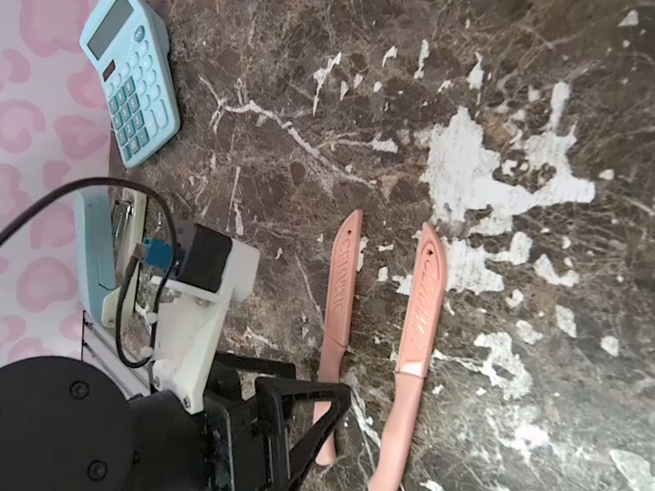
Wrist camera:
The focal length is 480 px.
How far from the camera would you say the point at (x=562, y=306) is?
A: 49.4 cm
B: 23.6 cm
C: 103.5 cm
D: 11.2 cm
B
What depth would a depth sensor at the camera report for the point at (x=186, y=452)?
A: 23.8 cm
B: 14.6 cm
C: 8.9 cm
A
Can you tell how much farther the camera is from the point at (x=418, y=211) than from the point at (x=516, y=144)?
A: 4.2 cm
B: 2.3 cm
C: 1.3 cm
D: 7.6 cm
A
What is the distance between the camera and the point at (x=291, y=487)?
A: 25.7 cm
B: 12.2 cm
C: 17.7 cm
A
